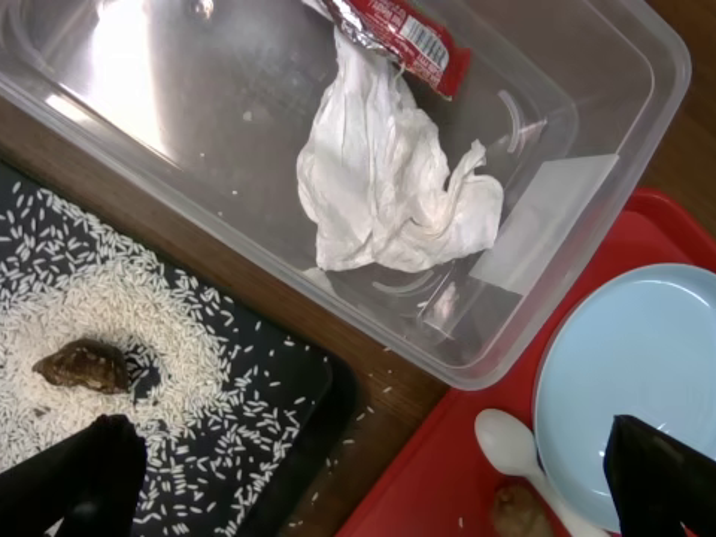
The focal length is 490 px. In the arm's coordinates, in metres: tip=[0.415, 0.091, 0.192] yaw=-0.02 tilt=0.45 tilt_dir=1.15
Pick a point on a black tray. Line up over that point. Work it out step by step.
Black tray: pixel (316, 373)
Going straight down, the gripper lands at: (311, 310)
Error right in the image ≈ 0.004 m
Error up in the image ≈ -0.039 m
Image right, in the arm's axes = (cos(yaw), sin(yaw)) = (cos(-0.02), sin(-0.02)) = (1.000, -0.020)
Image up, in the arm's axes = (-sin(yaw), cos(yaw)) = (0.020, 1.000)
Move = error right × image right + error up × image up = 0.004 × (1.000, -0.020) + (-0.039) × (0.020, 1.000) = (0.003, -0.039) m
Target = tip + move = (0.415, 0.091) + (0.003, -0.039) = (0.418, 0.052) m
Distance to move = √(0.003² + (-0.039)²) = 0.039 m
Lined up to begin with (within 0.02 m)? 0.039 ≥ 0.02, so no
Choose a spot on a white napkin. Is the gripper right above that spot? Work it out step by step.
White napkin: pixel (406, 224)
Going straight down, the gripper lands at: (311, 310)
Error right in the image ≈ 0.051 m
Error up in the image ≈ 0.052 m
Image right, in the arm's axes = (cos(yaw), sin(yaw)) = (cos(-0.02), sin(-0.02)) = (1.000, -0.020)
Image up, in the arm's axes = (-sin(yaw), cos(yaw)) = (0.020, 1.000)
Move = error right × image right + error up × image up = 0.051 × (1.000, -0.020) + 0.052 × (0.020, 1.000) = (0.052, 0.051) m
Target = tip + move = (0.415, 0.091) + (0.052, 0.051) = (0.467, 0.142) m
Distance to move = √(0.052² + 0.051²) = 0.073 m
Lined up (within 0.02 m)? 0.073 ≥ 0.02, so no
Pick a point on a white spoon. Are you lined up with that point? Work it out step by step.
White spoon: pixel (504, 437)
Going straight down, the gripper lands at: (311, 310)
Error right in the image ≈ 0.126 m
Error up in the image ≈ -0.085 m
Image right, in the arm's axes = (cos(yaw), sin(yaw)) = (cos(-0.02), sin(-0.02)) = (1.000, -0.020)
Image up, in the arm's axes = (-sin(yaw), cos(yaw)) = (0.020, 1.000)
Move = error right × image right + error up × image up = 0.126 × (1.000, -0.020) + (-0.085) × (0.020, 1.000) = (0.124, -0.088) m
Target = tip + move = (0.415, 0.091) + (0.124, -0.088) = (0.539, 0.003) m
Distance to move = √(0.124² + (-0.088)²) = 0.152 m
Lined up (within 0.02 m)? 0.152 ≥ 0.02, so no
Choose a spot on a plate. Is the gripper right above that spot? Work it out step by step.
Plate: pixel (661, 349)
Going straight down, the gripper lands at: (311, 310)
Error right in the image ≈ 0.244 m
Error up in the image ≈ -0.031 m
Image right, in the arm's axes = (cos(yaw), sin(yaw)) = (cos(-0.02), sin(-0.02)) = (1.000, -0.020)
Image up, in the arm's axes = (-sin(yaw), cos(yaw)) = (0.020, 1.000)
Move = error right × image right + error up × image up = 0.244 × (1.000, -0.020) + (-0.031) × (0.020, 1.000) = (0.243, -0.036) m
Target = tip + move = (0.415, 0.091) + (0.243, -0.036) = (0.658, 0.055) m
Distance to move = √(0.243² + (-0.036)²) = 0.246 m
Lined up (within 0.02 m)? 0.246 ≥ 0.02, so no
